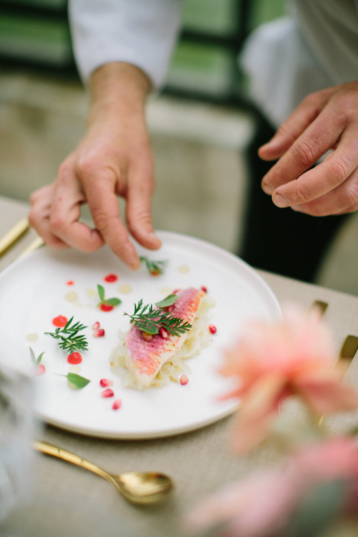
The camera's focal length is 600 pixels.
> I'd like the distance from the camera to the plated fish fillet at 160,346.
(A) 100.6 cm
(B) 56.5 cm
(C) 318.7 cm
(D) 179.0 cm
B
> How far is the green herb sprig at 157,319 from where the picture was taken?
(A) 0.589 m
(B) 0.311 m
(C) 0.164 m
A
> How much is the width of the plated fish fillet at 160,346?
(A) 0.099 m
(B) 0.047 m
B
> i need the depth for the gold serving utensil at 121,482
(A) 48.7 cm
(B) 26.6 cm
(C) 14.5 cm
A
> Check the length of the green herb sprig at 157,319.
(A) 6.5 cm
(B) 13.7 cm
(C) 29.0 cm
A
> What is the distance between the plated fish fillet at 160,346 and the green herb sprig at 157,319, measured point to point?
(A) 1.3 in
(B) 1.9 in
A
